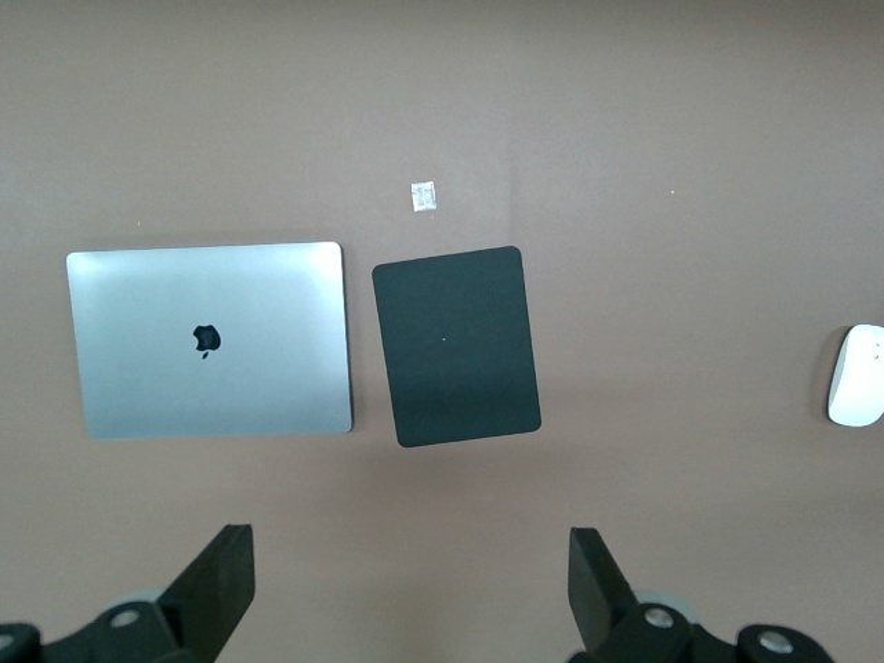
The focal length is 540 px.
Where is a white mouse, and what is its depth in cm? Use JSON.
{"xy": [858, 380], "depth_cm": 57.6}
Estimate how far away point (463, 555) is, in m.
0.622
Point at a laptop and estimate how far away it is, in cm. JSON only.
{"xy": [203, 341], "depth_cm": 58.6}
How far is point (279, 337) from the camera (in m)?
0.584
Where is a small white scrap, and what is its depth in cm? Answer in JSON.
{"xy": [421, 189], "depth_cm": 57.3}
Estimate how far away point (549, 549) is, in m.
0.618
